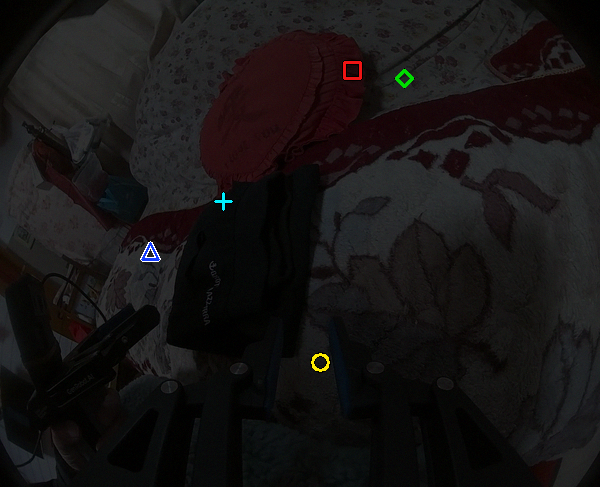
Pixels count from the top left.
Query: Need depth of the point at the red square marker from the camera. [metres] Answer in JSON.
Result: {"answer_m": 0.277}
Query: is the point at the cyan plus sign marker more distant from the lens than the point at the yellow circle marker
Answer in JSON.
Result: {"answer": true}
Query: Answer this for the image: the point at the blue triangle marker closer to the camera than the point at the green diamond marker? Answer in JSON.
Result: {"answer": false}
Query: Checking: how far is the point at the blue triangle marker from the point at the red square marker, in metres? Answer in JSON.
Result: {"answer_m": 0.645}
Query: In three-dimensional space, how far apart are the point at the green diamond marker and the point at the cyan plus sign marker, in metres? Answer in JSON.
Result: {"answer_m": 0.410}
